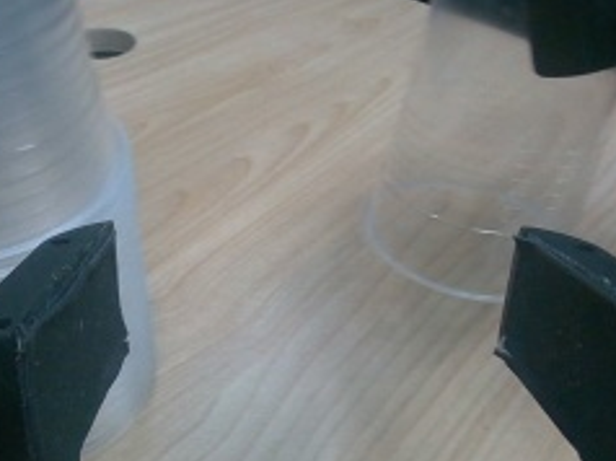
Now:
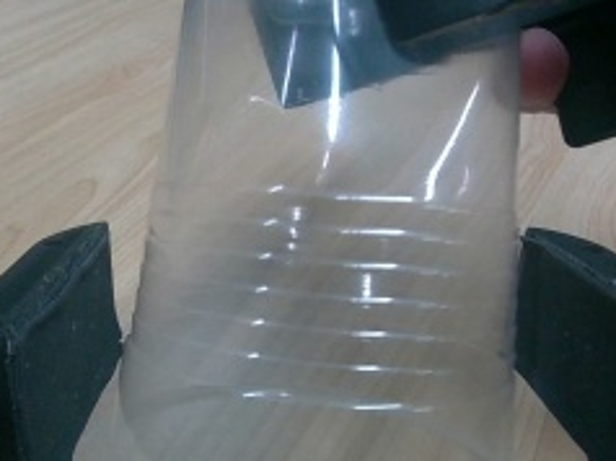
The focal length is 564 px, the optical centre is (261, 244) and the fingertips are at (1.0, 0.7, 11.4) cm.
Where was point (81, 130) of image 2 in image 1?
[234, 116]
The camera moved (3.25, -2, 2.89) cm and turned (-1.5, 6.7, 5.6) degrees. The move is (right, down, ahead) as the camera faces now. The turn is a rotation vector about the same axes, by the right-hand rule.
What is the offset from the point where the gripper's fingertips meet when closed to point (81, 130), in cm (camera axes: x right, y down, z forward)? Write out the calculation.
In image 1: (234, 116)
Lens distortion: small
With the camera's turn undone = (234, 116) rotated by (1.5, -6.7, -5.6) degrees = (153, 105)
Disparity in x = 153 - 81 = 72 px
Pixels from centre = 153 - 261 = -108 px
Depth = (focal length * move right - pixels from centre * move ahead) / disparity = (564 * 3.25 - (-108) * 2.89) / 72 = (1833 - (-312.12)) / 72 = 2145.12 / 72 = 29.8 cm
Right of the camera = (x - centre x) * depth / focal length = (81 - 261) * 29.8 / 564 = -9.5 cm
Down from the camera = (y - centre y) * depth / focal length = (130 - 244) * 29.8 / 564 = -6.0 cm
From the fingertips = (right, down, depth) - fingertips = (-9.5, -6.0, 29.8) - (1.0, 0.7, 11.4) = (-10.5, -6.7, 18.4) cm
Between the fingers? no
